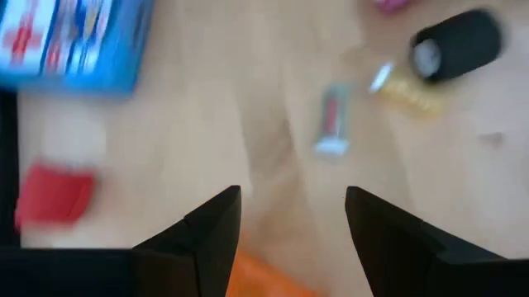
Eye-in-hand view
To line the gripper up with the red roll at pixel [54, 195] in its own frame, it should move 0.204 meters to the left and 0.064 meters down.
